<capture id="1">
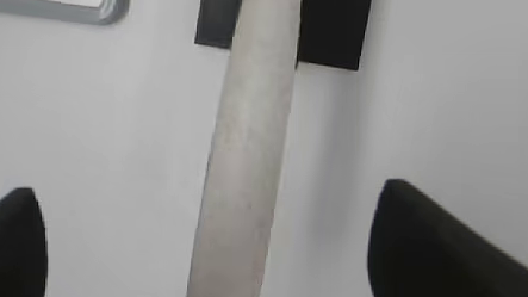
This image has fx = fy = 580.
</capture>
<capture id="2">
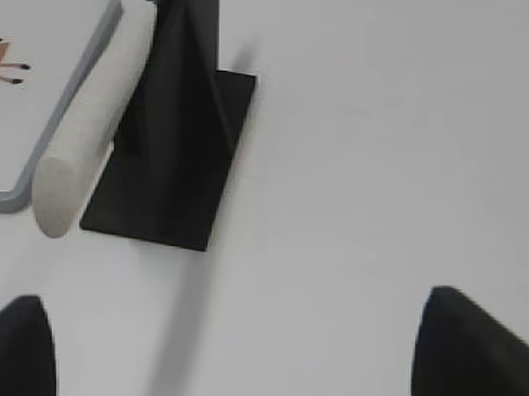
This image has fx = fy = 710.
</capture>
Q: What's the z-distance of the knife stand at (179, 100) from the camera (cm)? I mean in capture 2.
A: Maybe 40.8 centimeters.
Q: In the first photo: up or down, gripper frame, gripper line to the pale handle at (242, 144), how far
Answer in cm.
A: The pale handle at (242, 144) is 0.5 centimeters up.
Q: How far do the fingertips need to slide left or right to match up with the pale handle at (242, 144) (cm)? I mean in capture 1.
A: Just about 0.9 centimeters right.
